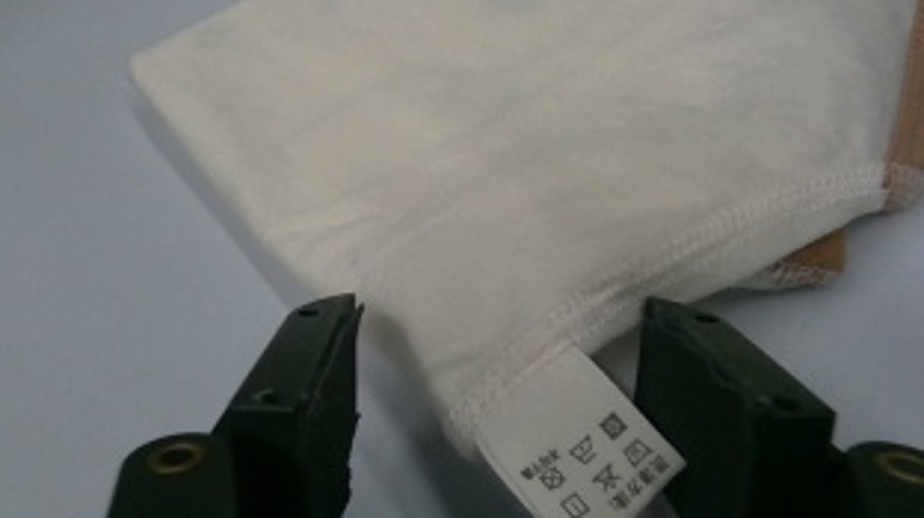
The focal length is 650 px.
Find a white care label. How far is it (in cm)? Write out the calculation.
Location: (581, 457)
Edge pixels: (517, 385), (633, 516)
Size in the image = √((633 - 517)² + (516 - 385)²) = 175 px
Physical size ≈ 1.9 cm
Depth = focal length × physical size / size in the image = 650 × 1.9 / 175 = 7.1 cm
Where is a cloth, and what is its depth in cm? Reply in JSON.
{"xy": [534, 131], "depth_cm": 12.9}
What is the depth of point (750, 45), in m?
0.131
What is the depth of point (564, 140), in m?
0.110
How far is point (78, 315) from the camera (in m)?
0.141
